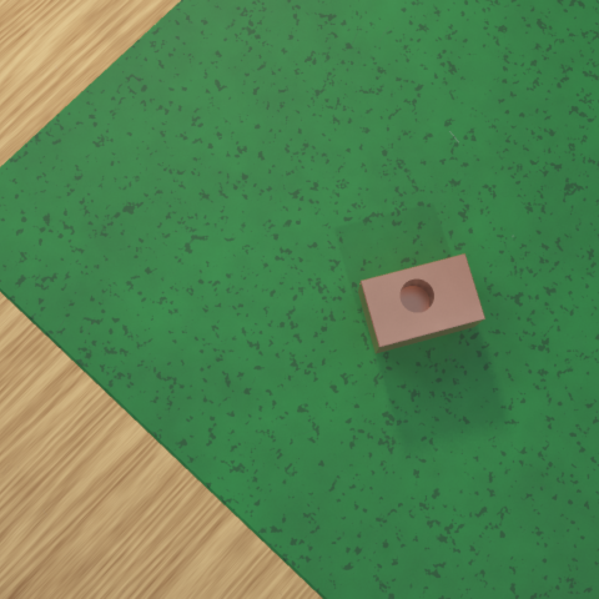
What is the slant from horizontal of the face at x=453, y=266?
0 deg.

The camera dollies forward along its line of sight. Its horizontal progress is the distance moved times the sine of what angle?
11 deg.

